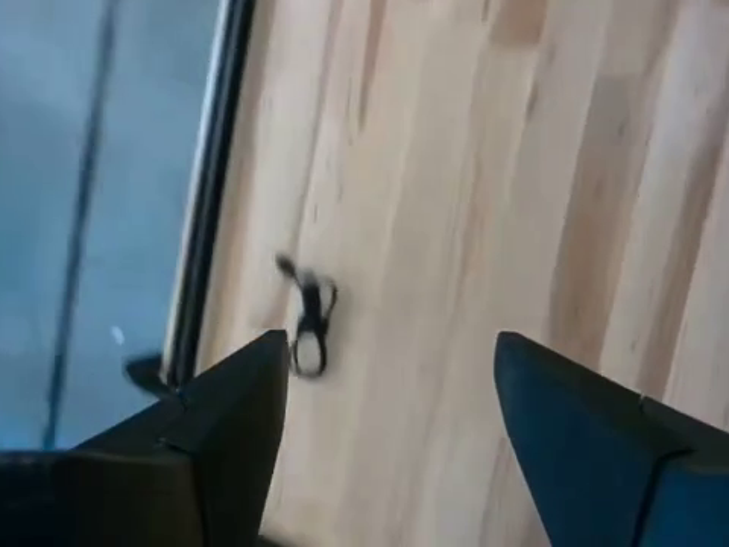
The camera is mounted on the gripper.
the surface at (694, 400) camera distance ... 34.3 cm
measured depth of the surface at (40, 177) ... 197.3 cm
distance the surface at (413, 275) to the surface at (594, 401) ... 34.8 cm
depth of the surface at (555, 187) ... 38.0 cm
the surface at (594, 401) camera range ... 7.3 cm
the surface at (114, 240) vs the surface at (413, 275) nearer camera ... the surface at (413, 275)
the surface at (307, 207) depth (from camera) ... 46.1 cm
true distance the surface at (307, 207) to the surface at (694, 400) ... 34.0 cm
